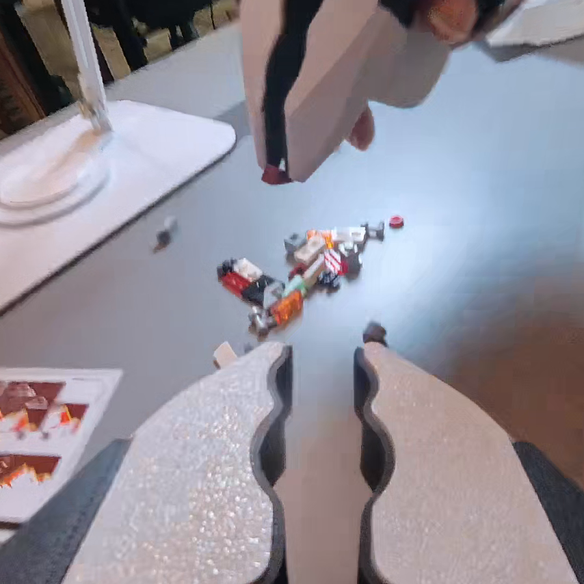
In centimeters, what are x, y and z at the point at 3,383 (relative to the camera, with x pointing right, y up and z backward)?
(-13.4, -4.5, -26.3)

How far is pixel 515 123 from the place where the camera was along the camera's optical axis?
345 mm

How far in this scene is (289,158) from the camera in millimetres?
195

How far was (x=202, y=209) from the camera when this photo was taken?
345 mm

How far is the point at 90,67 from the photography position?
413 millimetres

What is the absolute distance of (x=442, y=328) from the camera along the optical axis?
230 millimetres

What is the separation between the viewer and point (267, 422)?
3.79 inches

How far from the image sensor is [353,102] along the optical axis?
0.185m

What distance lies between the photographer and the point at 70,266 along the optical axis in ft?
1.075

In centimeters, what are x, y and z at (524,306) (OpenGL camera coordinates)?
(9.9, -0.8, -22.9)

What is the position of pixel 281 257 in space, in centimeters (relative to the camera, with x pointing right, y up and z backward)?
(-0.4, 1.4, -29.3)

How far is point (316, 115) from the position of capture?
0.187 meters
